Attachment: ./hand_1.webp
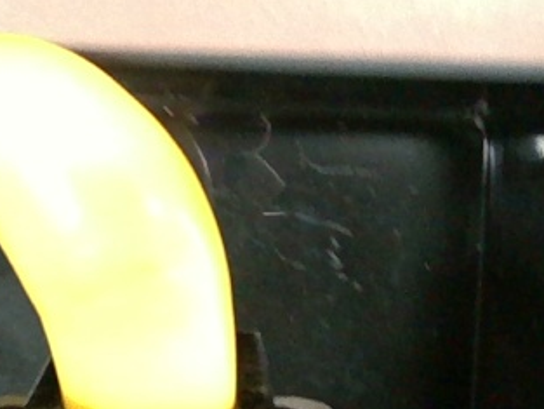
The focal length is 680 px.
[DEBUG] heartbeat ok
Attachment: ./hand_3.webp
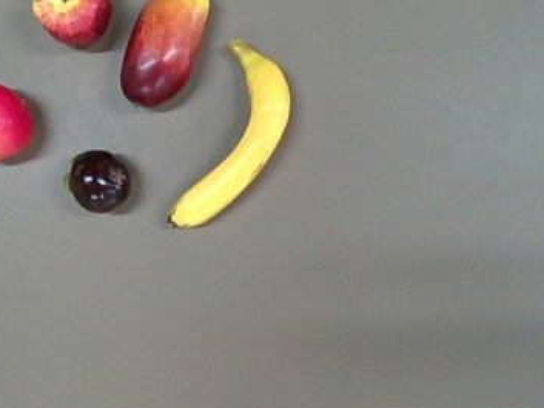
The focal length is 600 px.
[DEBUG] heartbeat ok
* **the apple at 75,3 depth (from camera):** 53cm
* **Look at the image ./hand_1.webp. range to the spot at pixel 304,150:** 25cm
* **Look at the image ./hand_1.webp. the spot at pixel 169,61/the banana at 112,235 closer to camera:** the banana at 112,235
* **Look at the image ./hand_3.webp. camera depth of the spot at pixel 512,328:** 63cm
